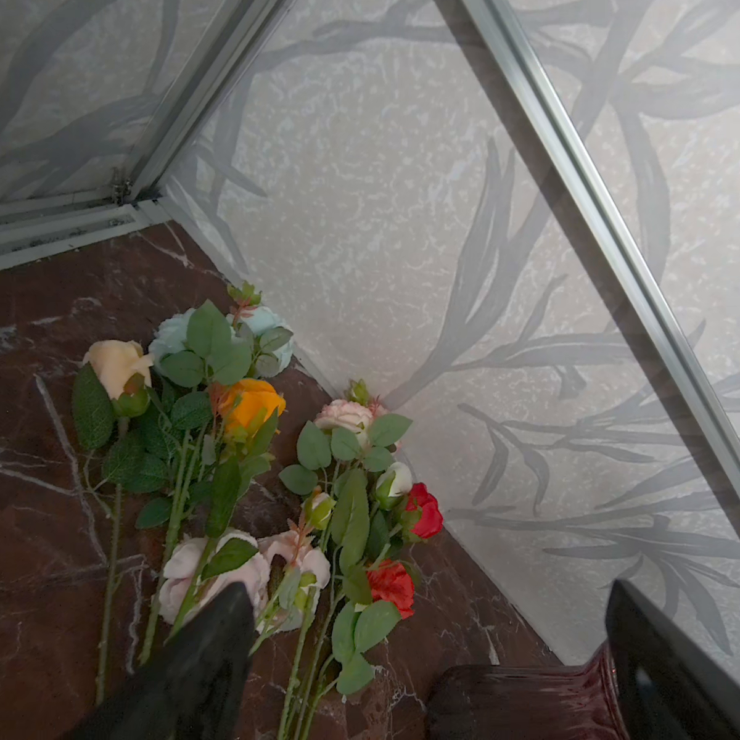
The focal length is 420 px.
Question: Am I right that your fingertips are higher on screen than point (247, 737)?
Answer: yes

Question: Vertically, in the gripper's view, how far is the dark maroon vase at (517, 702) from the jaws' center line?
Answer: down 36.9 cm

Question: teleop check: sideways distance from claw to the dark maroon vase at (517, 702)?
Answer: right 9.1 cm

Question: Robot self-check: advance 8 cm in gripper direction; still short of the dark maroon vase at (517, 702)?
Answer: yes

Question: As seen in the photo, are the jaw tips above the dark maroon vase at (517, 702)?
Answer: yes

